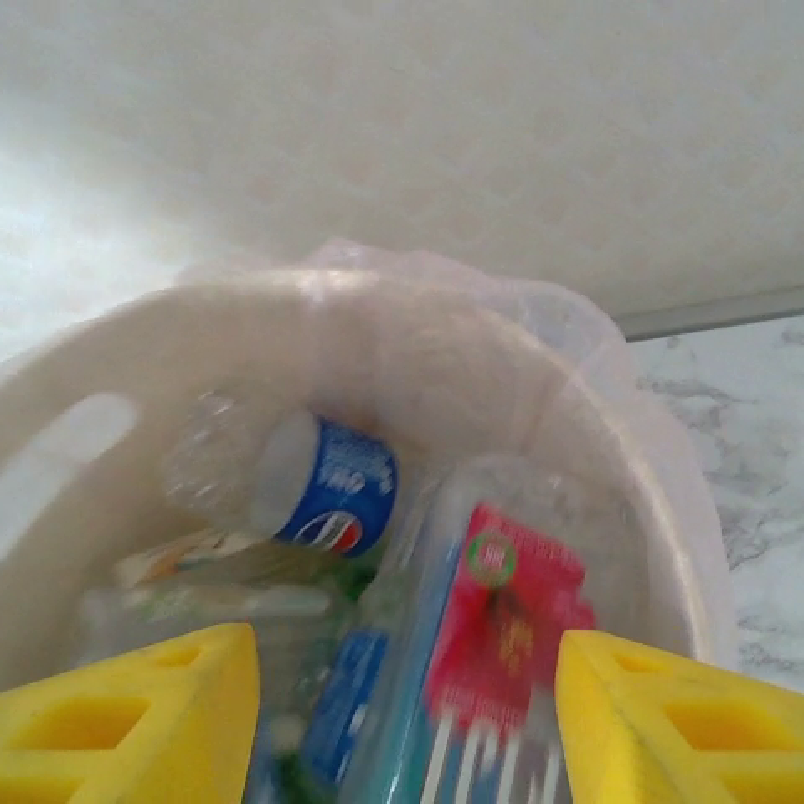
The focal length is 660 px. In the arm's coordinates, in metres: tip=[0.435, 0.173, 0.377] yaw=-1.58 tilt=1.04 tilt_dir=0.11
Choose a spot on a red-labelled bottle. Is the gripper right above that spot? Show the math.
Red-labelled bottle: at (515, 628)
Where the gripper would land: (472, 733)
Gap right in the picture ≈ 0.011 m
Gap up in the picture ≈ 0.023 m
Picture right, in the arm's axes = (cos(yaw), sin(yaw)) = (cos(-1.58), sin(-1.58)) = (-0.009, -1.000)
Picture up, in the arm's axes = (-sin(yaw), cos(yaw)) = (1.000, -0.009)
Move = gap right × picture right + gap up × picture up = 0.011 × (-0.009, -1.000) + 0.023 × (1.000, -0.009) = (0.023, -0.011) m
New position = tip + move = (0.435, 0.173) + (0.023, -0.011) = (0.458, 0.162) m
Length of the move = √(0.023² + (-0.011)²) = 0.025 m
Lined up (within 0.02 m)? 0.025 ≥ 0.02, so no
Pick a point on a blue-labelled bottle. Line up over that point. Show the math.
Blue-labelled bottle: at (324, 489)
Where the gripper would land: (472, 733)
Gap right in the picture ≈ -0.063 m
Gap up in the picture ≈ 0.099 m
Picture right, in the arm's axes = (cos(yaw), sin(yaw)) = (cos(-1.58), sin(-1.58)) = (-0.009, -1.000)
Picture up, in the arm's axes = (-sin(yaw), cos(yaw)) = (1.000, -0.009)
Move = gap right × picture right + gap up × picture up = -0.063 × (-0.009, -1.000) + 0.099 × (1.000, -0.009) = (0.100, 0.062) m
New position = tip + move = (0.435, 0.173) + (0.100, 0.062) = (0.535, 0.235) m
Length of the move = √(0.100² + 0.062²) = 0.118 m
Lined up already (within 0.02 m)? 0.118 ≥ 0.02, so no
